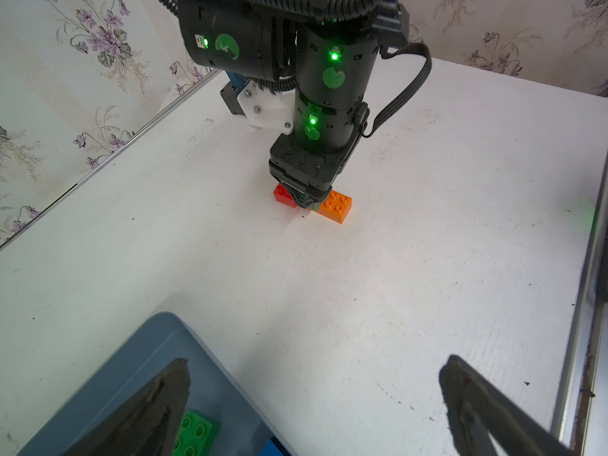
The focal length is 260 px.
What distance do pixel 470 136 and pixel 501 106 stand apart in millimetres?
92

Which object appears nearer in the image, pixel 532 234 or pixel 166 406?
pixel 166 406

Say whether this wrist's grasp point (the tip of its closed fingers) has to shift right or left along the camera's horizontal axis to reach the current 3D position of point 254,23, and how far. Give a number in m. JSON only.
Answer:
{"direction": "left", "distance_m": 0.035}

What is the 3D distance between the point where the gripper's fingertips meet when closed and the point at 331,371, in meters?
0.201

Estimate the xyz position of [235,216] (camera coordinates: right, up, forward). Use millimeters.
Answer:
(-101, 17, 389)

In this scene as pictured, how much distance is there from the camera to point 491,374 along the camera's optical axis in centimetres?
24.8

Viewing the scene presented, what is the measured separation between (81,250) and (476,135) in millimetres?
632

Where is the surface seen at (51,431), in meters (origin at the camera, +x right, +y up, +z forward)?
(-0.244, -0.185, 0.265)

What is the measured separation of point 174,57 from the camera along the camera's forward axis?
1.853 feet

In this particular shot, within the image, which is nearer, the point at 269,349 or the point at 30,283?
the point at 269,349

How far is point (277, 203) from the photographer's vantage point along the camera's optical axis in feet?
1.274

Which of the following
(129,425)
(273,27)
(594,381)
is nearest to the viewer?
(129,425)

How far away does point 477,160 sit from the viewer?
369 millimetres

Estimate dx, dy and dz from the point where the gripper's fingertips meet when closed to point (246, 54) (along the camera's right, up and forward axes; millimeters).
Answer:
(-42, 153, 68)

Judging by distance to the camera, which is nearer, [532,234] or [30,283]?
[532,234]

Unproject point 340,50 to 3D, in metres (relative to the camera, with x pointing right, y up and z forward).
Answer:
(0.022, 0.097, 0.147)

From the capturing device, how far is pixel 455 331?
27.1 cm

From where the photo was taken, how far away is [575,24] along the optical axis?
1.340 ft

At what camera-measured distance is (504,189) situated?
340mm

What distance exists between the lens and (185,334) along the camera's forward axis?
315 mm

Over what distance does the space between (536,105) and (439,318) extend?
0.392 m

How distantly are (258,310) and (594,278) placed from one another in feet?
1.275

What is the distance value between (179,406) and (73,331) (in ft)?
1.181

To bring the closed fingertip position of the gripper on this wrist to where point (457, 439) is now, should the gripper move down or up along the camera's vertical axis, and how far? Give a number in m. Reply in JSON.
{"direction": "down", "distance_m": 0.018}

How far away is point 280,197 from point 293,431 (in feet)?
0.850

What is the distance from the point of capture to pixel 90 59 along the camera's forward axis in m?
0.459

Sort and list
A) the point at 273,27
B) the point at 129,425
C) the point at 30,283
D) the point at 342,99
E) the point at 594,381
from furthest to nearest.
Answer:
the point at 30,283 > the point at 594,381 > the point at 342,99 > the point at 273,27 > the point at 129,425
